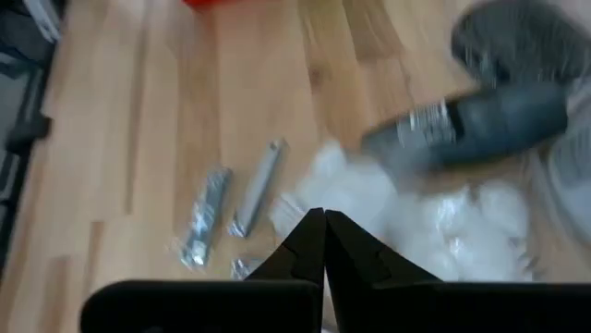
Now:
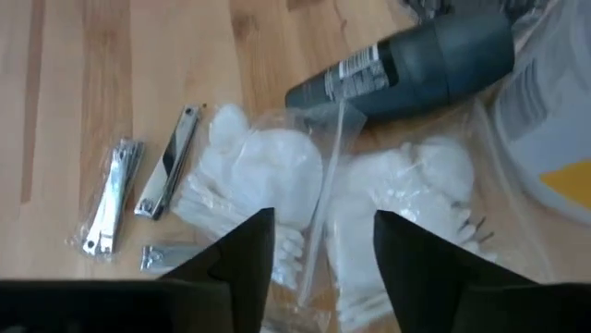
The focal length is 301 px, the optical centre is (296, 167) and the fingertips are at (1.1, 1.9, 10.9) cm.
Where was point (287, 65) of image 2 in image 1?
[358, 110]
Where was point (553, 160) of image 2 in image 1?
out of view
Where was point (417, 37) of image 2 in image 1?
[483, 101]
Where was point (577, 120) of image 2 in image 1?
out of view
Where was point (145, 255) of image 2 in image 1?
[236, 266]
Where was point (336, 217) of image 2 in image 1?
[409, 246]
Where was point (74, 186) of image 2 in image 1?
[170, 203]
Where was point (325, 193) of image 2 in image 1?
[400, 222]
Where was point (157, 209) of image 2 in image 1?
[246, 228]
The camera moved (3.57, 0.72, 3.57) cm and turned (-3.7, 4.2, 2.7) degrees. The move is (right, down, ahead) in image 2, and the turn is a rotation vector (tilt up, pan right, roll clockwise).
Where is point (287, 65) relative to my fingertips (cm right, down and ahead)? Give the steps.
In image 1: (358, 110)
Lens distortion: small
Corrected for the turn = (358, 110) rotated by (3.7, -4.2, -2.7) degrees = (333, 88)
Shift in x = 333 - 287 = 46 px
Pixels from centre = 333 - 296 = 37 px
Depth = (focal length * move right - pixels from centre * move ahead) / shift = (301 * 3.57 - 37 * 3.57) / 46 = (1074.57 - 132.09) / 46 = 942.48 / 46 = 20.5 cm
Right of the camera = (x - centre x) * depth / focal length = (287 - 296) * 20.5 / 301 = -0.6 cm
Down from the camera = (y - centre y) * depth / focal length = (65 - 167) * 20.5 / 301 = -6.9 cm
From the fingertips = (right, down, depth) - fingertips = (-0.6, -6.9, 20.5) - (1.1, 1.9, 10.9) = (-1.7, -8.8, 9.6) cm
Would the fingertips close on that exact spot? no
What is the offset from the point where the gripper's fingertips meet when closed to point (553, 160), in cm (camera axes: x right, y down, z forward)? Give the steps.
In image 1: out of view, so can't triangulate
Estimated depth ≈ 12.0 cm
Right of the camera ≈ 10.4 cm
Down from the camera ≈ -0.3 cm
From the fingertips = (right, down, depth) - fingertips = (10.4, -0.3, 12.0) - (1.1, 1.9, 10.9) = (9.3, -2.2, 1.1) cm
Would the fingertips close on that exact spot? no
